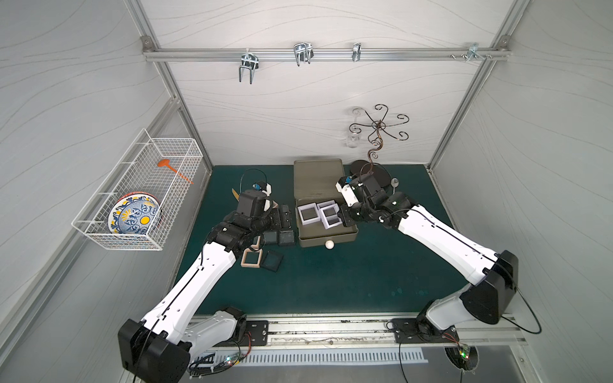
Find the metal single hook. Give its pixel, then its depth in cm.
(356, 51), 80.3 cm
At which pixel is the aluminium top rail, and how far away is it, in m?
(356, 52), 0.800 m
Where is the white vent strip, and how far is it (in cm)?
(208, 358), 73.1 cm
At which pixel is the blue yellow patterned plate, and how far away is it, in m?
(133, 212), 0.634 m
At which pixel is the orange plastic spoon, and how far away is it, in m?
(164, 162), 0.800 m
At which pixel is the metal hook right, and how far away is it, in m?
(473, 49), 0.780 m
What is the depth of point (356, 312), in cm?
81.1
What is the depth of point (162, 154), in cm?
81.8
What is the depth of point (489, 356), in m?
0.723
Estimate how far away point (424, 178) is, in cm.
120.8
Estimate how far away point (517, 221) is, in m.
0.762
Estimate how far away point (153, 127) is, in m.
0.806
